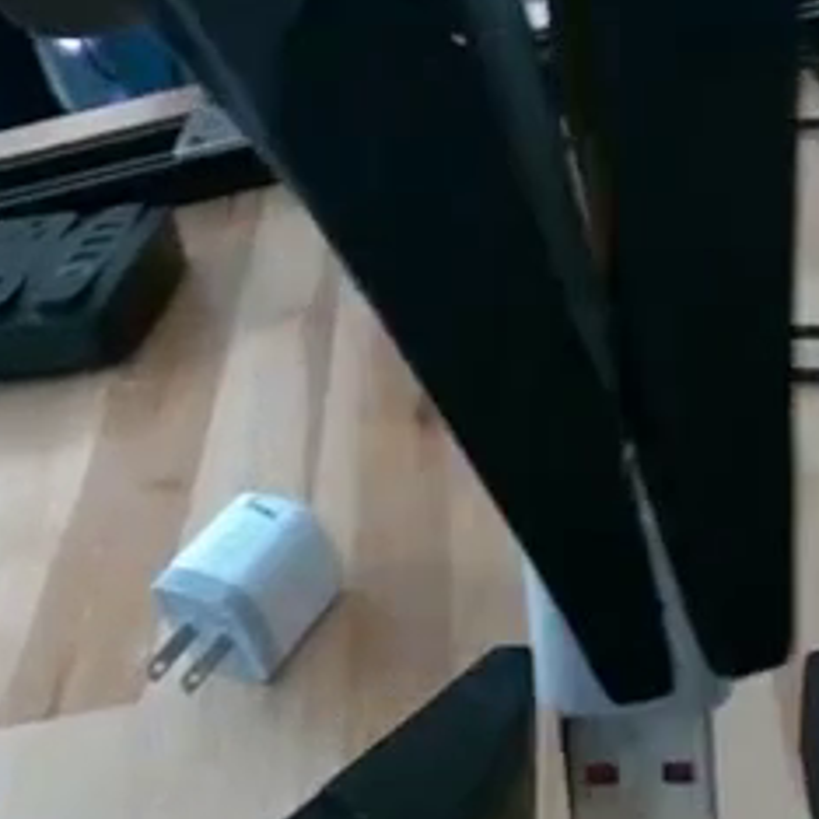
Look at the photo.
Pushing the white USB plug from its right side in the image, would it travel toward the edge or the middle of the photo? Answer: The middle
Where should a robot be, right or left of the white USB plug, to push it away from the side edge of the picture it's nearest? Answer: Right
